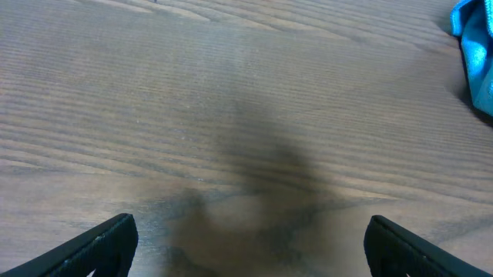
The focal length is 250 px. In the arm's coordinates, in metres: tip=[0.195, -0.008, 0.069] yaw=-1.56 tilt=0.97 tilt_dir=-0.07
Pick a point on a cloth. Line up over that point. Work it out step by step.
Cloth: pixel (471, 15)
Spot straight below the gripper: (231, 249)
Offset right in the picture ≈ 0.274 m
Offset up in the picture ≈ 0.258 m
Picture right, in the arm's axes = (cos(yaw), sin(yaw)) = (cos(-1.56), sin(-1.56)) = (0.011, -1.000)
Picture up, in the arm's axes = (-sin(yaw), cos(yaw)) = (1.000, 0.011)
Move = offset right × picture right + offset up × picture up = 0.274 × (0.011, -1.000) + 0.258 × (1.000, 0.011) = (0.261, -0.271) m
Target = tip + move = (0.195, -0.008) + (0.261, -0.271) = (0.456, -0.279) m
Length of the move = √(0.261² + (-0.271)²) = 0.376 m
Already lined up (within 0.02 m)? 0.376 ≥ 0.02, so no
